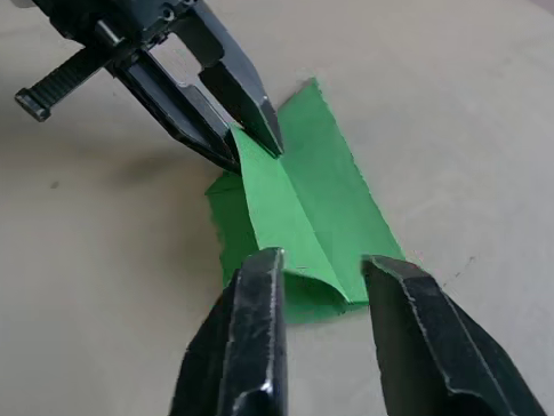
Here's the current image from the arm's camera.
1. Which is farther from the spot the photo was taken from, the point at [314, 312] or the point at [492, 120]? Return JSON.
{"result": "point at [492, 120]"}
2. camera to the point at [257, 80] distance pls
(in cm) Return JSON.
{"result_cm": 19.9}
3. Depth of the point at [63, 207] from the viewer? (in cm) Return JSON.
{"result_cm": 19.3}
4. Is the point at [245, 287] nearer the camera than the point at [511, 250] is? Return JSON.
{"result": true}
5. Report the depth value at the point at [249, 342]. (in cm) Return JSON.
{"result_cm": 6.4}
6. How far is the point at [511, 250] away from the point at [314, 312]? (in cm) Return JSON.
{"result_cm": 8.6}
